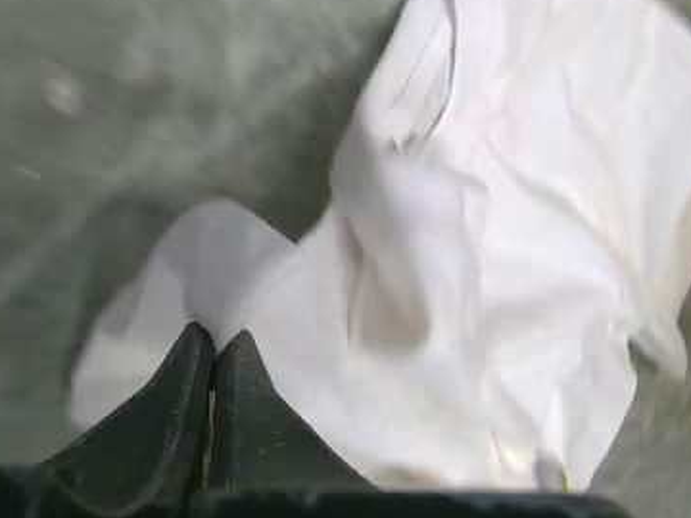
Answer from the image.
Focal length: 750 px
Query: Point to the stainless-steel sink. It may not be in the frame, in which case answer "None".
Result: None
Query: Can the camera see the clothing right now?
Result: yes
